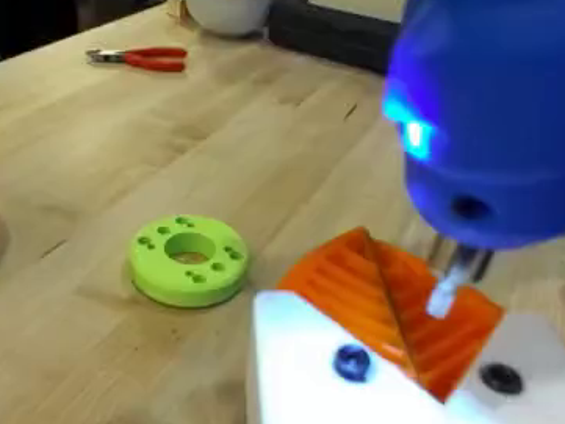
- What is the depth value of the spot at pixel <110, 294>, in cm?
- 39.3 cm
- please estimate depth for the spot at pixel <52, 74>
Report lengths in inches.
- 27.4 in
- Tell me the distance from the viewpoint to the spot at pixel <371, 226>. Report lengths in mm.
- 507 mm
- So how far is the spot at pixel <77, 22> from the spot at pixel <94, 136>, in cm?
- 231.9 cm
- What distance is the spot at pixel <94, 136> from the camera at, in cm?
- 57.7 cm
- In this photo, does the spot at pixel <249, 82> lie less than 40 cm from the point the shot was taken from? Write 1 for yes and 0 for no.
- 0
